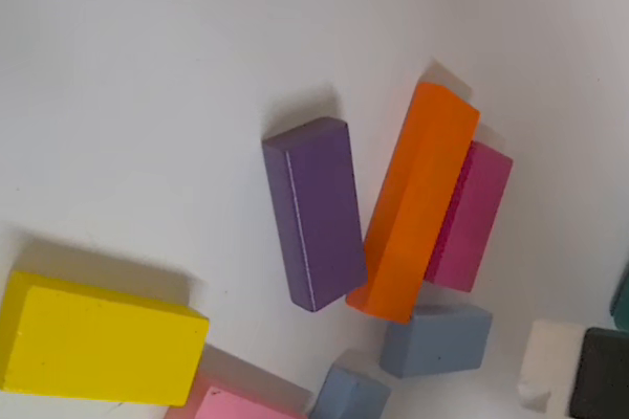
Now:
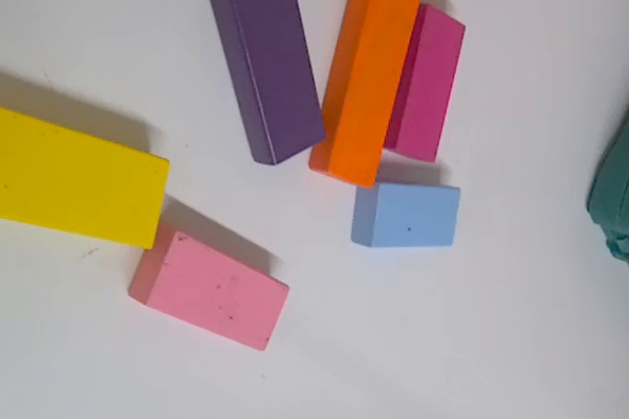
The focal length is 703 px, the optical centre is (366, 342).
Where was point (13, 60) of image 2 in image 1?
[58, 227]
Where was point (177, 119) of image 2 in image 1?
[219, 268]
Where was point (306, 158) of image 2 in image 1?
[345, 299]
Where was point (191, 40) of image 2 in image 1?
[240, 190]
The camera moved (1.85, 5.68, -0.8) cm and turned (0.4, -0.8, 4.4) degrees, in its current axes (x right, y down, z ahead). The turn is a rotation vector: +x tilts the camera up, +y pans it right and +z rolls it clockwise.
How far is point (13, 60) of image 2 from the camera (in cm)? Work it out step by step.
Same point in image 1: (58, 227)
Lens distortion: small, but non-square pixels can throw off triangulation
Estimated depth ≈ 21.1 cm
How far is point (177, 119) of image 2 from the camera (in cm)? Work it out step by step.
Same point in image 1: (219, 268)
Lens distortion: small, but non-square pixels can throw off triangulation
Estimated depth ≈ 25.3 cm
